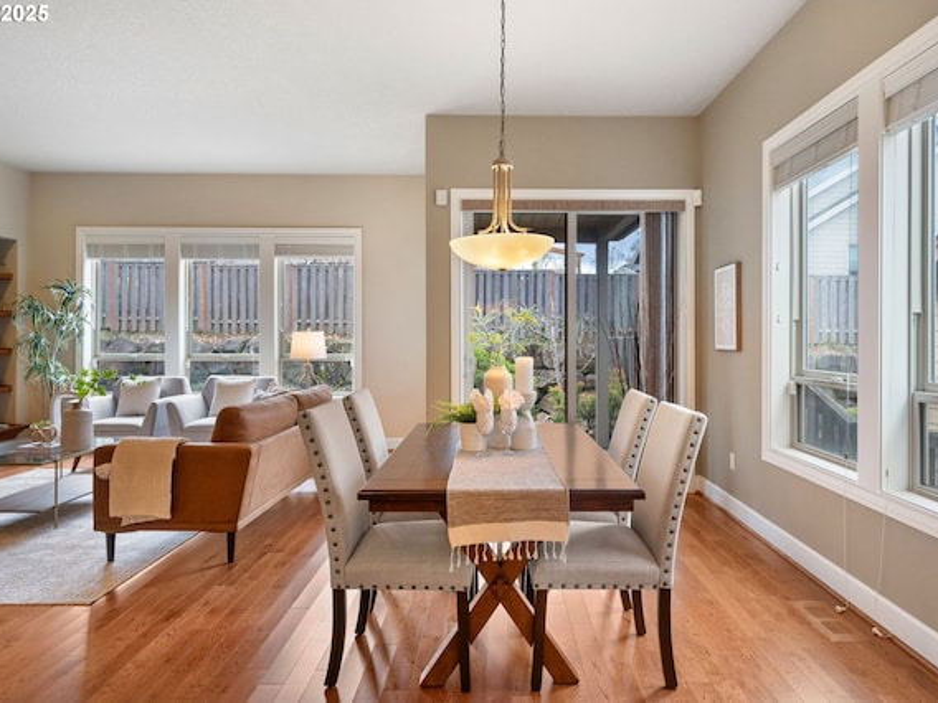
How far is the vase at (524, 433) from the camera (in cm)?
237.1
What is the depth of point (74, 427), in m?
4.05
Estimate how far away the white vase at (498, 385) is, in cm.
244.9
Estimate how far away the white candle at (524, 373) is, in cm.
259.8
